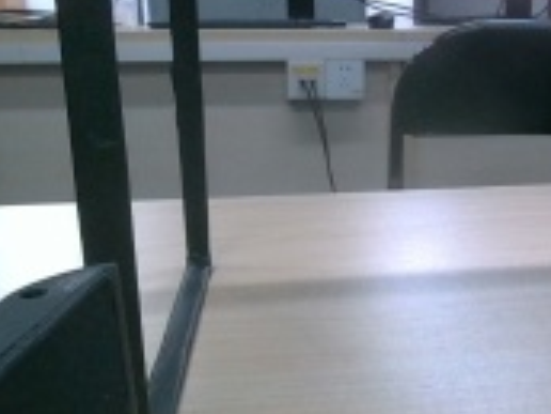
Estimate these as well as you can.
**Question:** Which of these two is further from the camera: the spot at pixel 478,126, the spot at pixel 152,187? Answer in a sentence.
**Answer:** Of the spot at pixel 478,126 and the spot at pixel 152,187, the one with the larger depth is the spot at pixel 152,187.

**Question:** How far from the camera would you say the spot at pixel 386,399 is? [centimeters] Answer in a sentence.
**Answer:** The spot at pixel 386,399 appears at a camera distance of 27.2 centimeters.

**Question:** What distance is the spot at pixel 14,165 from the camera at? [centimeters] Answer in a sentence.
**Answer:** The estimated depth of the spot at pixel 14,165 from the camera is 159.1 centimeters.

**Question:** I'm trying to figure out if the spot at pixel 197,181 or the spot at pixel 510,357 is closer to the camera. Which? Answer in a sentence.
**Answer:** Depth-wise, of the spot at pixel 197,181 and the spot at pixel 510,357, the nearer is the spot at pixel 510,357.

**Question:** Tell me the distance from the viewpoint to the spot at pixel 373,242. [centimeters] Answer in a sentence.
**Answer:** The z-distance from the camera to the spot at pixel 373,242 is 45.6 centimeters.

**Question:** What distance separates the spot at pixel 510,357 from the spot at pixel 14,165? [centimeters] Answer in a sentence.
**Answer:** The distance of the spot at pixel 510,357 from the spot at pixel 14,165 is about 145.5 centimeters.

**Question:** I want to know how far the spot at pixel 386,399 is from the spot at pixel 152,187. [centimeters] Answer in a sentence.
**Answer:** As the crow flies, the spot at pixel 386,399 to the spot at pixel 152,187 is 138.4 centimeters.

